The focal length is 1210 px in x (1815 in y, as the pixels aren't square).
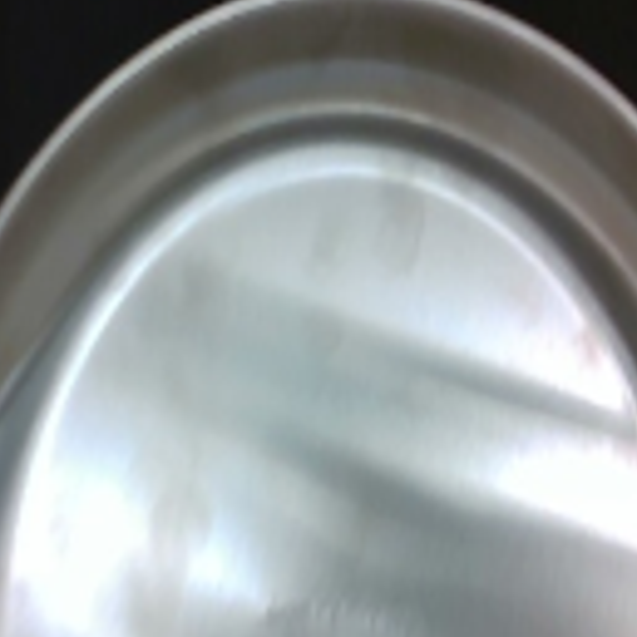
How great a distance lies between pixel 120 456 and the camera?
0.729 feet

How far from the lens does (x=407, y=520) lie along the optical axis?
8.77 inches

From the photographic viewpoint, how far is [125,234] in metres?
0.223

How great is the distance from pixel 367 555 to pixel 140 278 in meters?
0.054

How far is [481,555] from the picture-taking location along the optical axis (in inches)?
8.76

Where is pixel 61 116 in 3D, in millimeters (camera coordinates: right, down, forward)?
(-48, -25, 226)

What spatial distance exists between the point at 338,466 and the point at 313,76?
48 mm

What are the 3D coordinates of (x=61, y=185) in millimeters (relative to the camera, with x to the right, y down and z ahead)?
(-47, -16, 219)

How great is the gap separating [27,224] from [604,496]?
110mm

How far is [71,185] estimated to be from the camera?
0.721ft

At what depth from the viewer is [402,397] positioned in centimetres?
22.4

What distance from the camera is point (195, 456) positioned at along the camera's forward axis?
8.76 inches

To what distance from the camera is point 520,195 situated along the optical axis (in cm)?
22.5

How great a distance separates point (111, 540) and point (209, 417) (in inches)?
0.94

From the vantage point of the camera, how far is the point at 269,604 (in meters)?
0.221

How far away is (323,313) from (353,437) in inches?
0.64

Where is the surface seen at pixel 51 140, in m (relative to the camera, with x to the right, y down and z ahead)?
(-0.049, -0.022, 0.220)
